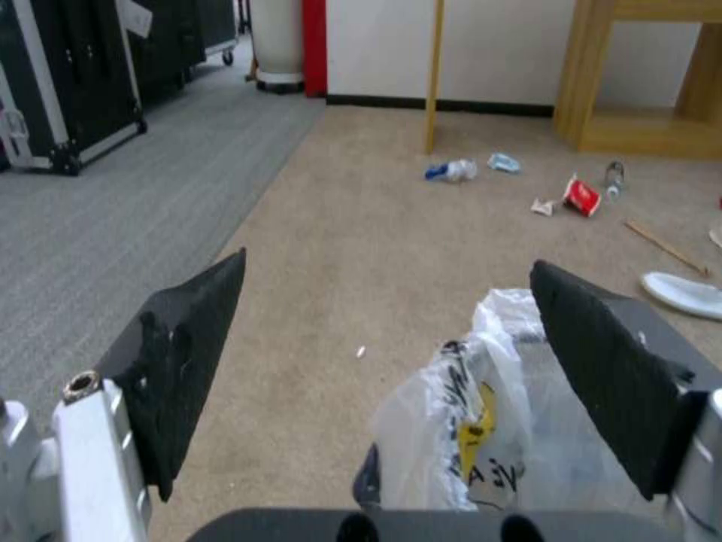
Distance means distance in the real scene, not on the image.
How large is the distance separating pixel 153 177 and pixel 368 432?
1179 millimetres

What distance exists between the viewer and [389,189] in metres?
1.254

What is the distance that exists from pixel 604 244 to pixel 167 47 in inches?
89.06

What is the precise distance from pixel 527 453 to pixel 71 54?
1707 mm

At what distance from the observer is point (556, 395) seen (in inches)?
12.99

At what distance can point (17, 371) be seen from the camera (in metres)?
0.671

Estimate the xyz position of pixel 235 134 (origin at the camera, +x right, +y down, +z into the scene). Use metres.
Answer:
(-0.596, -0.493, 1.713)

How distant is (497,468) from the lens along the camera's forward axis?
1.163 feet

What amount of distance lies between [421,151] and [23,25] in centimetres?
139.3

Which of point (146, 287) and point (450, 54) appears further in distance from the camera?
point (450, 54)

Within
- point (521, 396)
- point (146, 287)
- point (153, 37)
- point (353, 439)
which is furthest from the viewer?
point (153, 37)

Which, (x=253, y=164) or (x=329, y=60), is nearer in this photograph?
(x=253, y=164)

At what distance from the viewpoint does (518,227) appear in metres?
1.068

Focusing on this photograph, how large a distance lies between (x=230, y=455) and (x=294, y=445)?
9.6 centimetres

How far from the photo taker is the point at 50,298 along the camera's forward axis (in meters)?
0.822

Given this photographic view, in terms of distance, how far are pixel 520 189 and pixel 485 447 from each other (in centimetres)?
107.1

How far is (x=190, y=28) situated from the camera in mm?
2282

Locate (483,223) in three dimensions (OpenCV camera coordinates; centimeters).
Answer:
(36.3, -11.3, 108.9)

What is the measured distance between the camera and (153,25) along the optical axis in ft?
6.302

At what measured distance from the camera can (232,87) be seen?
7.994 feet

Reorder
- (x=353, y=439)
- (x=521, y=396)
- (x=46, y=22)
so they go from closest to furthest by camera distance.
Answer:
(x=521, y=396)
(x=353, y=439)
(x=46, y=22)

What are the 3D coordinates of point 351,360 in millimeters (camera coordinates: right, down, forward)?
(-19, 124, 696)
